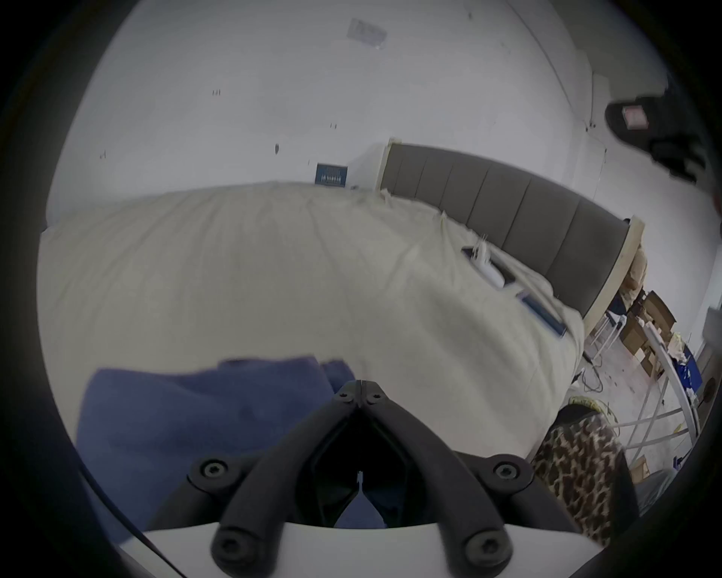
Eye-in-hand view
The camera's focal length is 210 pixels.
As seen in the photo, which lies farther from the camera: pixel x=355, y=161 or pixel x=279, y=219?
Pixel x=355, y=161
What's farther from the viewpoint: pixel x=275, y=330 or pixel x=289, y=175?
Pixel x=289, y=175
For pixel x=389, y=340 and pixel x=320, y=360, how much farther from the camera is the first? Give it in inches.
1.6 inches
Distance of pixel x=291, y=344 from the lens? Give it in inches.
8.1 inches
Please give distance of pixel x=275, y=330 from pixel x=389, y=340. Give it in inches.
5.1 inches
